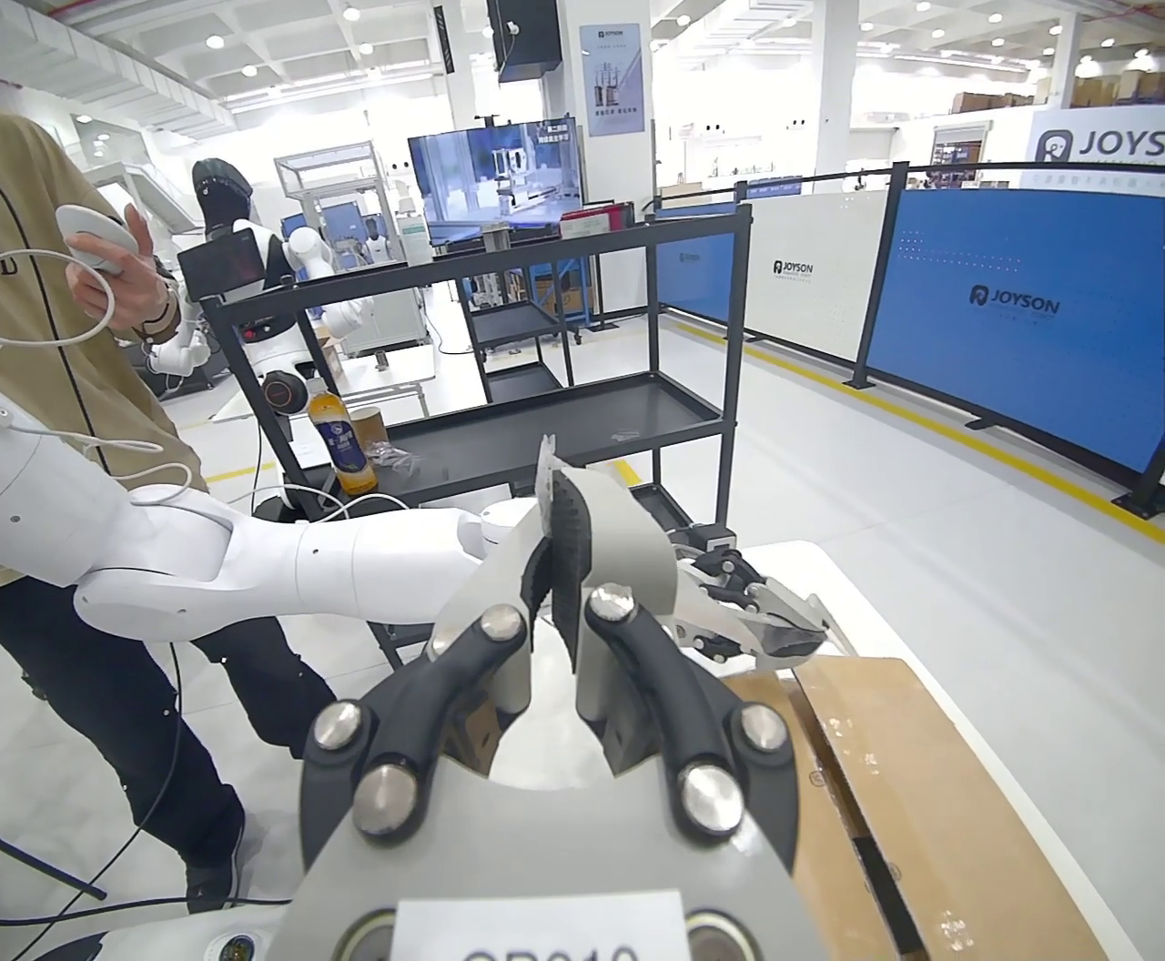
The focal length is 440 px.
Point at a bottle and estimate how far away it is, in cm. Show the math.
Location: (339, 438)
Edge pixels: (318, 394), (365, 494)
Apparent size = √((365 - 318)² + (494 - 394)²) = 110 px
Actual size ≈ 18.0 cm
Depth = focal length × actual size / apparent size = 440 × 18.0 / 110 = 72.0 cm
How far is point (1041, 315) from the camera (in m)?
1.552
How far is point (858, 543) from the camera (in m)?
1.482
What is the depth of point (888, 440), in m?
2.012
